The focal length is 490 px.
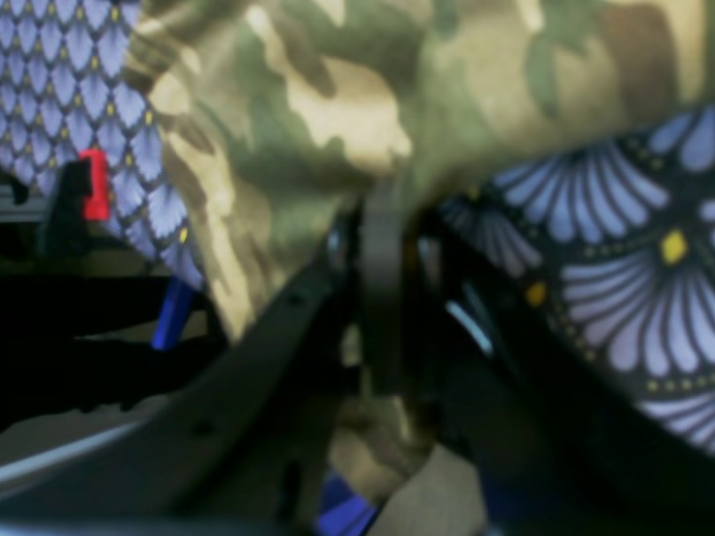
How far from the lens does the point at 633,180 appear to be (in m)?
0.079

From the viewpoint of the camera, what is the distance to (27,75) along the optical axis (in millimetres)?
280

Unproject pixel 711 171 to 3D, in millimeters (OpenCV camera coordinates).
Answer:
(56, -15, 71)

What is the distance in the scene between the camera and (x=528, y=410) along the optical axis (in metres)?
0.063

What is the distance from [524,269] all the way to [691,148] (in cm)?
3.5

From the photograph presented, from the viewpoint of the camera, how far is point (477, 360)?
79mm

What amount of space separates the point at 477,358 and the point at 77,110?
236 millimetres

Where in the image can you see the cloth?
[455,32]

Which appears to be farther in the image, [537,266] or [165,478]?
[537,266]

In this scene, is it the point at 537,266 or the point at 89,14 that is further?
the point at 89,14

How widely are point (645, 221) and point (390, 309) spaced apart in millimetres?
47

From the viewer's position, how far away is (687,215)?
0.243ft

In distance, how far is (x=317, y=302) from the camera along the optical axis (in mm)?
84

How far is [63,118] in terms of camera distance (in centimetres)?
25.3

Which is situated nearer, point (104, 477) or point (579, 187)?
point (104, 477)

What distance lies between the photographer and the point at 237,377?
70mm

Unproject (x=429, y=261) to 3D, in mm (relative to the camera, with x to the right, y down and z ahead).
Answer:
(14, -1, 91)
